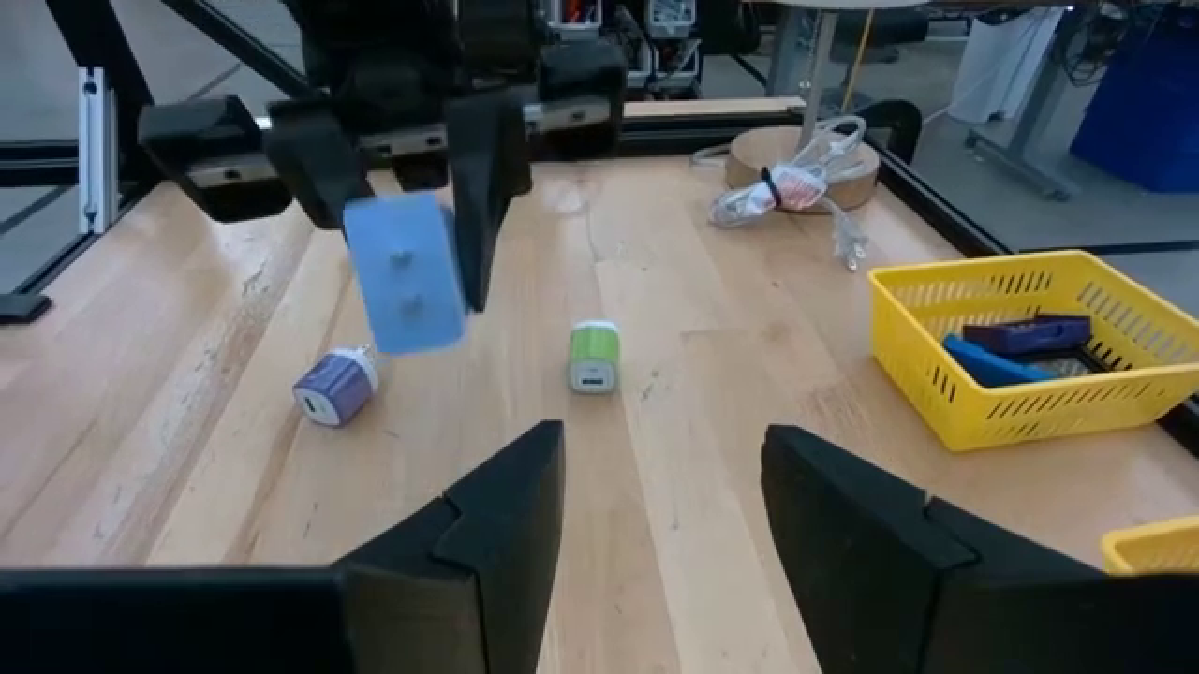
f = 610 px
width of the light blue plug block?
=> approx. 29 mm
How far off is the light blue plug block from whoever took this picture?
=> approx. 175 mm
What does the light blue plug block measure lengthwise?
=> approx. 45 mm
